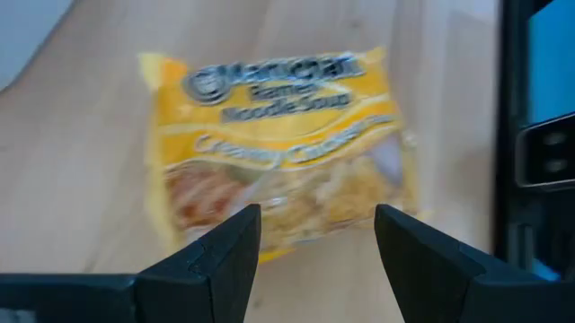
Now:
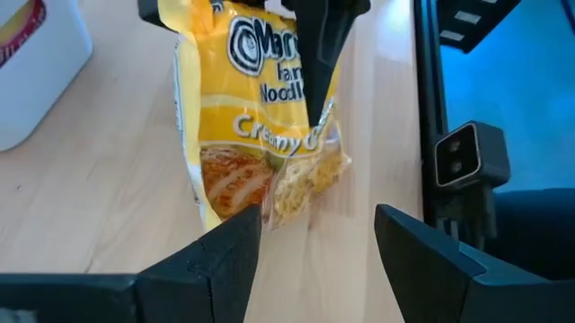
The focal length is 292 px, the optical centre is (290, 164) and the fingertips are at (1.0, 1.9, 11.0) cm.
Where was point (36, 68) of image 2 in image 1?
out of view
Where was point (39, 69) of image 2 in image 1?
out of view
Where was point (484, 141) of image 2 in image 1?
out of view
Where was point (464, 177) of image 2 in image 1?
[565, 181]
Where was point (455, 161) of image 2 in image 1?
[552, 158]
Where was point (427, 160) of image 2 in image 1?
[503, 151]
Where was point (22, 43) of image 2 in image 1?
out of view
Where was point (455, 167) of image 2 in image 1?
[553, 165]
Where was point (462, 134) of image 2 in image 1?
[565, 125]
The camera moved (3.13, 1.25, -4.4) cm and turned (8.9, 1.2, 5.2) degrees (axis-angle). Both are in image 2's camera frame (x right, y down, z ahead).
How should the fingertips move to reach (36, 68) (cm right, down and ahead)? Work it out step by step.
Match in image 1: out of view, so can't triangulate
Estimated depth ~ 19.5 cm
Right of the camera ~ -17.2 cm
Down from the camera ~ -6.5 cm
Offset = (right, down, depth) - fingertips = (-17.2, -6.5, 19.5) - (1.0, 1.9, 11.0) = (-18.2, -8.4, 8.5) cm
Would closing now pinch that exact spot? no
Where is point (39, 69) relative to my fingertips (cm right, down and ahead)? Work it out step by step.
Match in image 1: out of view, so can't triangulate
Estimated depth ~ 19.7 cm
Right of the camera ~ -17.1 cm
Down from the camera ~ -6.5 cm
Offset = (right, down, depth) - fingertips = (-17.1, -6.5, 19.7) - (1.0, 1.9, 11.0) = (-18.1, -8.4, 8.7) cm
Would closing now pinch that exact spot? no
